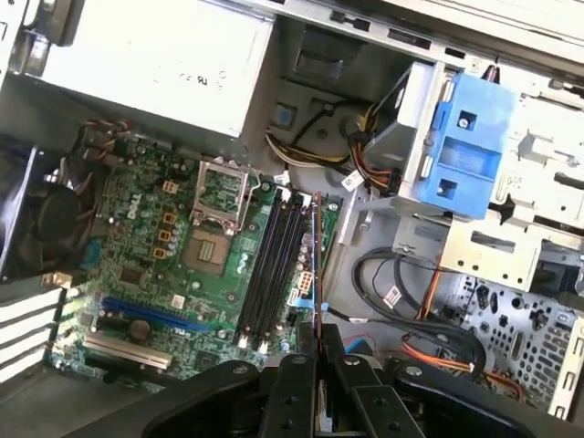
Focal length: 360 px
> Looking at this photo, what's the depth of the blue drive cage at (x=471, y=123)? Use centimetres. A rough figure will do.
approximately 22 cm
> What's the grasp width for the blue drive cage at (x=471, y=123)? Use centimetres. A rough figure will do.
approximately 4 cm
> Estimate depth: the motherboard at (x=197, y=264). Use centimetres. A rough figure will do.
approximately 36 cm
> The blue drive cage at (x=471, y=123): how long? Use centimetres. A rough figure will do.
approximately 8 cm
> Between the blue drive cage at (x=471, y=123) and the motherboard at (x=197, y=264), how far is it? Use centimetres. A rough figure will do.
approximately 27 cm
